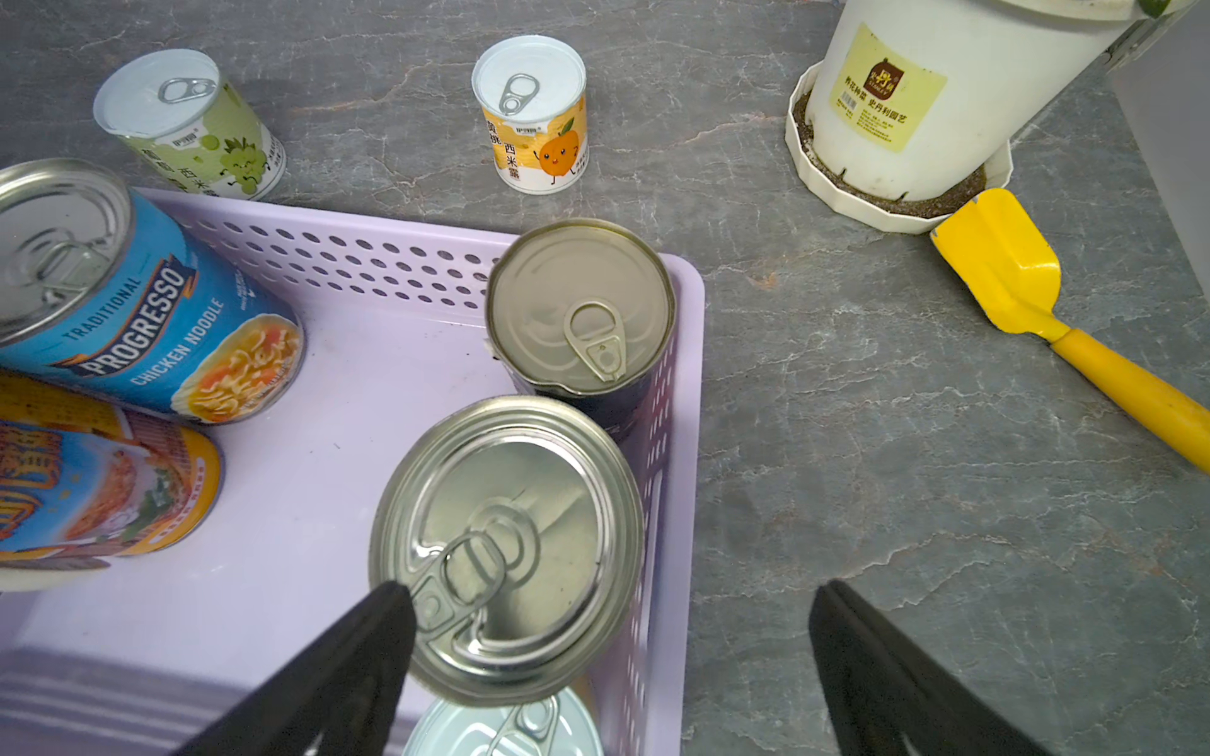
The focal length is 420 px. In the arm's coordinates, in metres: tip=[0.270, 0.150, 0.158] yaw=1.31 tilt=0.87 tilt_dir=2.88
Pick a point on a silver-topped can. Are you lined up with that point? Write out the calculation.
Silver-topped can: pixel (510, 515)
Spot straight below the gripper: (609, 597)
Error right in the picture ≈ -0.033 m
Error up in the picture ≈ 0.021 m
Picture right, in the arm's axes = (cos(yaw), sin(yaw)) = (cos(1.31), sin(1.31)) = (0.258, 0.966)
Picture up, in the arm's axes = (-sin(yaw), cos(yaw)) = (-0.966, 0.258)
Move = error right · picture right + error up · picture up = -0.033 · (0.258, 0.966) + 0.021 · (-0.966, 0.258) = (-0.029, -0.026) m
Target = tip + move = (0.270, 0.150) + (-0.029, -0.026) = (0.241, 0.124) m
Distance to move = √((-0.029)² + (-0.026)²) = 0.039 m
Lined up (within 0.02 m)? 0.039 ≥ 0.02, so no
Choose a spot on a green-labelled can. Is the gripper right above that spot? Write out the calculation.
Green-labelled can: pixel (170, 106)
Spot straight below the gripper: (609, 597)
Error right in the picture ≈ -0.281 m
Error up in the picture ≈ 0.252 m
Picture right, in the arm's axes = (cos(yaw), sin(yaw)) = (cos(1.31), sin(1.31)) = (0.258, 0.966)
Picture up, in the arm's axes = (-sin(yaw), cos(yaw)) = (-0.966, 0.258)
Move = error right · picture right + error up · picture up = -0.281 · (0.258, 0.966) + 0.252 · (-0.966, 0.258) = (-0.316, -0.206) m
Target = tip + move = (0.270, 0.150) + (-0.316, -0.206) = (-0.046, -0.056) m
Distance to move = √((-0.316)² + (-0.206)²) = 0.377 m
Lined up (within 0.02 m)? 0.377 ≥ 0.02, so no
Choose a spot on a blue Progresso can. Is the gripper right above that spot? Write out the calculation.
Blue Progresso can: pixel (132, 319)
Spot straight below the gripper: (609, 597)
Error right in the picture ≈ -0.205 m
Error up in the picture ≈ 0.094 m
Picture right, in the arm's axes = (cos(yaw), sin(yaw)) = (cos(1.31), sin(1.31)) = (0.258, 0.966)
Picture up, in the arm's axes = (-sin(yaw), cos(yaw)) = (-0.966, 0.258)
Move = error right · picture right + error up · picture up = -0.205 · (0.258, 0.966) + 0.094 · (-0.966, 0.258) = (-0.144, -0.174) m
Target = tip + move = (0.270, 0.150) + (-0.144, -0.174) = (0.126, -0.024) m
Distance to move = √((-0.144)² + (-0.174)²) = 0.226 m
Lined up (within 0.02 m)? 0.226 ≥ 0.02, so no
